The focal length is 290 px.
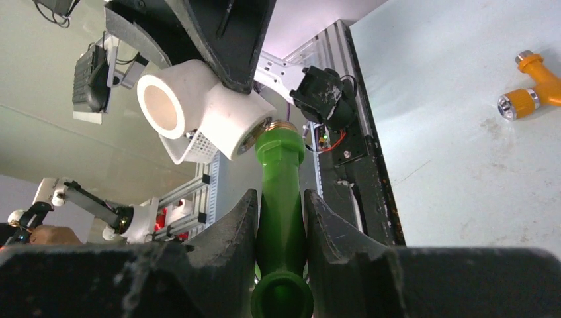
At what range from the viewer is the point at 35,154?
4.817 feet

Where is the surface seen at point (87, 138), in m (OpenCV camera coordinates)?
(-0.980, -0.107, 1.416)

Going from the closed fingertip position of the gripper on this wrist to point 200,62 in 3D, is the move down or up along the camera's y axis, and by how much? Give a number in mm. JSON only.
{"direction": "up", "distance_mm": 69}

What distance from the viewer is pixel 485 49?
18.15 inches

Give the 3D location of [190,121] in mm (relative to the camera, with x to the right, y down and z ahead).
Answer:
(-44, -18, 137)

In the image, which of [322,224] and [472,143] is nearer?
[322,224]

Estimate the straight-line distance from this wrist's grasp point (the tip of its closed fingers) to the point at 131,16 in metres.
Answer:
0.155

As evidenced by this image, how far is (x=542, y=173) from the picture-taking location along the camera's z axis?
0.357 meters

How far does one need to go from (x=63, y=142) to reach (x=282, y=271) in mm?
1733

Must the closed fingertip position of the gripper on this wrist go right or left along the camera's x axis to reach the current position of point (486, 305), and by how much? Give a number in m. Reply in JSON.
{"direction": "right", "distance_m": 0.022}

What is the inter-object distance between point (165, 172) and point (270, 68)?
144.8cm

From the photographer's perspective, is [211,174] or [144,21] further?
[211,174]

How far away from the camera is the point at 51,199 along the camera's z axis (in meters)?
0.786

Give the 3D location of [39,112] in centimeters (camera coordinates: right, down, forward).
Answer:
(-108.1, -20.9, 124.9)

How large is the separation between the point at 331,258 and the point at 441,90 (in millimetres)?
515

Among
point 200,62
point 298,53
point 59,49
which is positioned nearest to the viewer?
point 200,62

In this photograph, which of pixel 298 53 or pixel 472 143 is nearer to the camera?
pixel 472 143

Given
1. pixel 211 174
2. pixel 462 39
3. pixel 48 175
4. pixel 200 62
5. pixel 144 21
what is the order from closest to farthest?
1. pixel 200 62
2. pixel 144 21
3. pixel 462 39
4. pixel 211 174
5. pixel 48 175

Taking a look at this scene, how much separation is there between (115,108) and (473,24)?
136.7cm

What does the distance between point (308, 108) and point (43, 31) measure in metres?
1.049

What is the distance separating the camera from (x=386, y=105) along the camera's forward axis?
1.805ft

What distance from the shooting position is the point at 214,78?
146 millimetres

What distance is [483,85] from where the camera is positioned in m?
0.442

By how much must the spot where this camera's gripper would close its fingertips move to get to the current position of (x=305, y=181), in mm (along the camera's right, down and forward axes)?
(49, 30, 461)

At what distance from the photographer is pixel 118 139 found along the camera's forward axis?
1.460 m

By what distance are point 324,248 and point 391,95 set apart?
53.3 cm

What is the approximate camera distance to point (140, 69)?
753 mm
